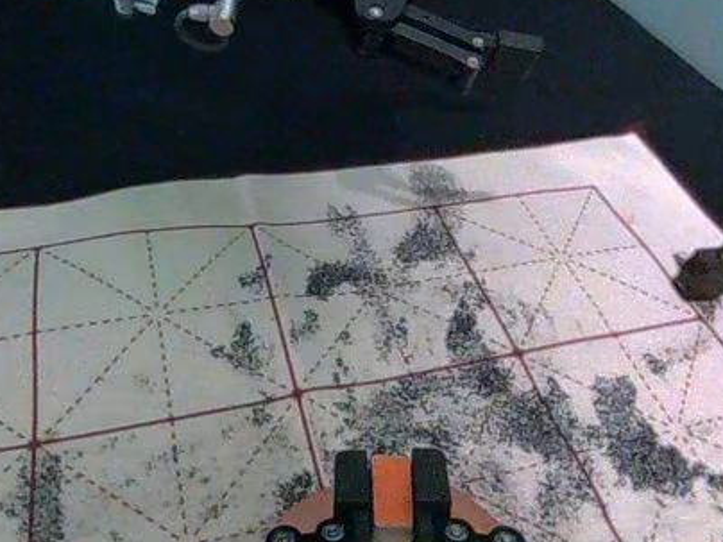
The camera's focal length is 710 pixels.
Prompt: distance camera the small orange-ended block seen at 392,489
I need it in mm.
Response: 151 millimetres

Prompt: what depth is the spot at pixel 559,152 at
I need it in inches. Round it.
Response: 16 inches

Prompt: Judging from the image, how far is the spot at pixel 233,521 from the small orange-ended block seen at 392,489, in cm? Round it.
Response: 11 centimetres

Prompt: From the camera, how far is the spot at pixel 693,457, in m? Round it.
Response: 0.28 metres

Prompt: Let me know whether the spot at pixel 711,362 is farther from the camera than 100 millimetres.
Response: yes

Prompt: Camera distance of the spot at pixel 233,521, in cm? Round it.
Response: 24 centimetres

